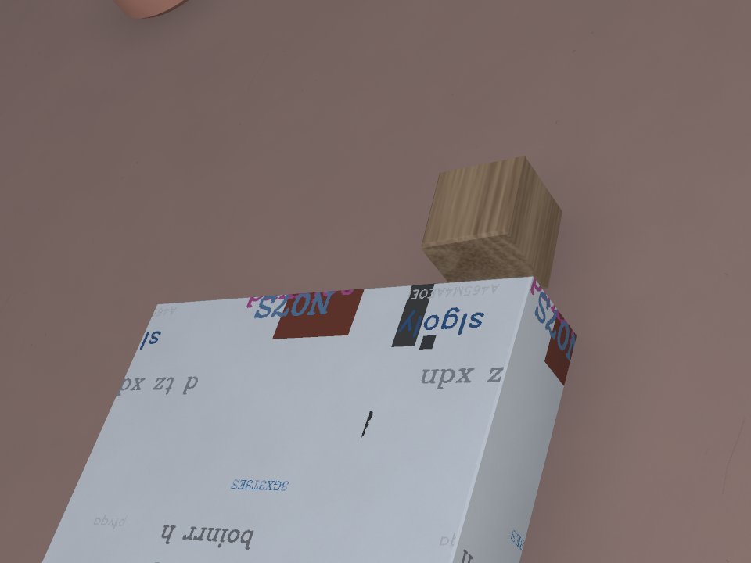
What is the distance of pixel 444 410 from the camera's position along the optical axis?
0.45 m

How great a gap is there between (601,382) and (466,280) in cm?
7.3

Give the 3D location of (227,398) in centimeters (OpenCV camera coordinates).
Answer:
(-5.6, 4.4, 50.5)

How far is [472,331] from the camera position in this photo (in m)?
0.46

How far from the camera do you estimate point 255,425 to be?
19.23 inches

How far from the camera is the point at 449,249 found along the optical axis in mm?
500

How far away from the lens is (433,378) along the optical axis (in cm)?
45.7

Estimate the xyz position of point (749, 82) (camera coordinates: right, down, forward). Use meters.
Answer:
(0.145, -0.077, 0.518)

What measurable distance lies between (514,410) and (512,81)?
0.20 meters

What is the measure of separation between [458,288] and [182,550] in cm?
13.4

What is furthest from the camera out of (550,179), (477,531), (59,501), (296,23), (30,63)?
(30,63)

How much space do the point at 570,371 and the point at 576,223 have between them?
0.07 m

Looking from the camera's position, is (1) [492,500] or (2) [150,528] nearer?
(1) [492,500]

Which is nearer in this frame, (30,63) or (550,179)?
(550,179)

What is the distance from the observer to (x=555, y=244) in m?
0.52

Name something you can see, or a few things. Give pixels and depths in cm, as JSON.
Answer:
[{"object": "cube", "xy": [493, 224], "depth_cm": 48.9}]

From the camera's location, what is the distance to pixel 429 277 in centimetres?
54.6

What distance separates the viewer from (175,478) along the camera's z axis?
494 mm
